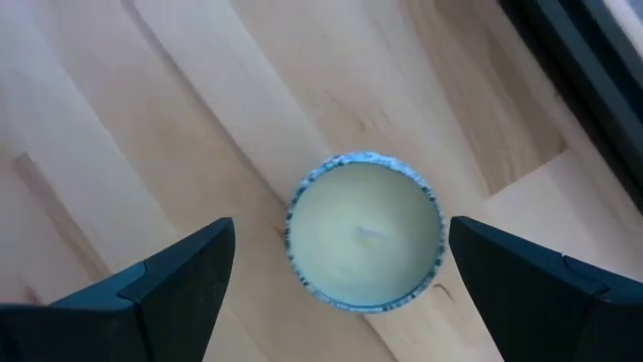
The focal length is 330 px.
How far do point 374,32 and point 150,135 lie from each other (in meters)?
0.12

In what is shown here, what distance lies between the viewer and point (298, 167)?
157 mm

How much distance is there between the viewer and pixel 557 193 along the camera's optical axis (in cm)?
14.6

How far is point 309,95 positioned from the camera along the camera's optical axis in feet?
0.50

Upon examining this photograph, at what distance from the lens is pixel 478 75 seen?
0.14m

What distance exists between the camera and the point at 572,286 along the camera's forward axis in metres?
0.06

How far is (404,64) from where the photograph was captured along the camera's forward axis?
5.81 inches

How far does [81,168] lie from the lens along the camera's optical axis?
169 millimetres

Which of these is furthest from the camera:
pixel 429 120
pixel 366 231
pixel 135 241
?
pixel 135 241

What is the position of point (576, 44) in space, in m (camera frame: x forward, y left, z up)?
(0.125, -0.099, 0.052)

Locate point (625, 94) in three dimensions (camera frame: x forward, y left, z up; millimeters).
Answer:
(124, -117, 33)

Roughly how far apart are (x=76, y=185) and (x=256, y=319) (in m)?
0.12

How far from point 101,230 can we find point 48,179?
1.56 inches

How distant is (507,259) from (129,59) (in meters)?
0.18

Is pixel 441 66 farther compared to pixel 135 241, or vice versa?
pixel 135 241

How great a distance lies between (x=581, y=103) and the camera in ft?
0.45
